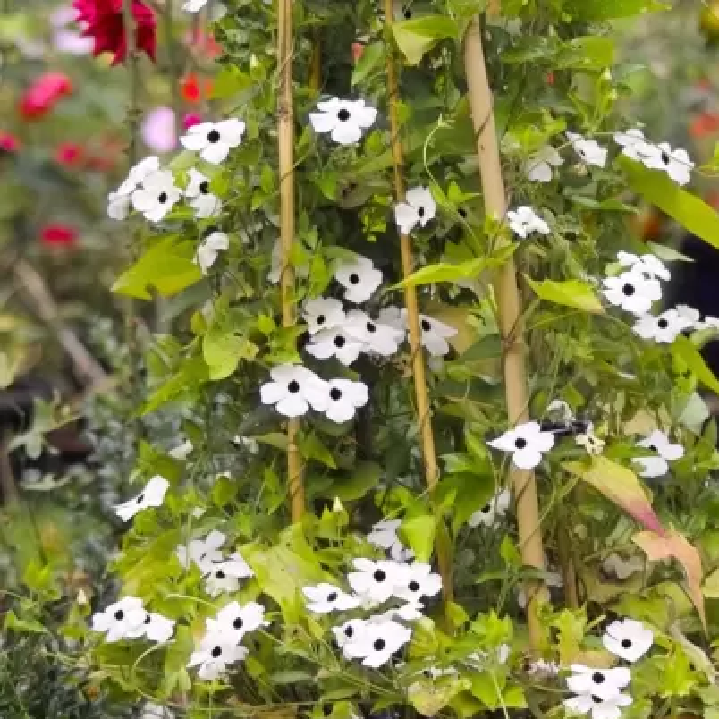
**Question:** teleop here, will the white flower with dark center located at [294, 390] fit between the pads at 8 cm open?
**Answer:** yes

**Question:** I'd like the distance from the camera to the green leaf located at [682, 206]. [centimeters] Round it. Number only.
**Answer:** 135

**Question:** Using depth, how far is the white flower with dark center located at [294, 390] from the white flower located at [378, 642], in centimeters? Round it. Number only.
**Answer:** 17

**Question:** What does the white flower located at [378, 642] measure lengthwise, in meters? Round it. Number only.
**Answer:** 0.04

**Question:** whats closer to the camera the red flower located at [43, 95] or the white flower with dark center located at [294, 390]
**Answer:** white flower with dark center

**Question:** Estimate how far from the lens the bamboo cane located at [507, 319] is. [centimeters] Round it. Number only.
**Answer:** 128

